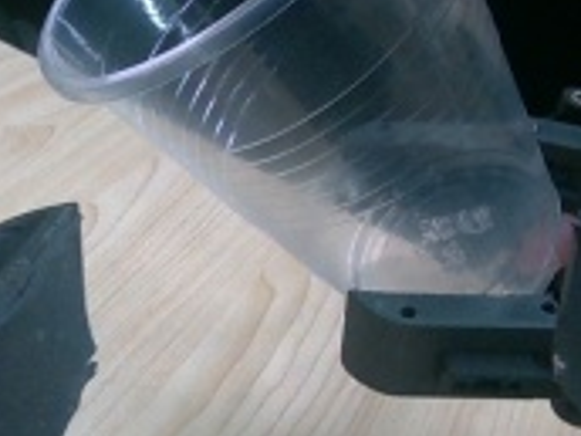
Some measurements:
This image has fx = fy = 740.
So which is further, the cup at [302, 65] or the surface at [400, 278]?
surface at [400, 278]
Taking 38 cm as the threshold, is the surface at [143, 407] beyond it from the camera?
No.
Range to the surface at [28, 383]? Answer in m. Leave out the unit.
0.083
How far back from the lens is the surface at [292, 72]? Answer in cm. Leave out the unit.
9.7
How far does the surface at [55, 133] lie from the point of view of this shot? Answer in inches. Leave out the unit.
17.0
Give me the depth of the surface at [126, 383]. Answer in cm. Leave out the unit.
30.1
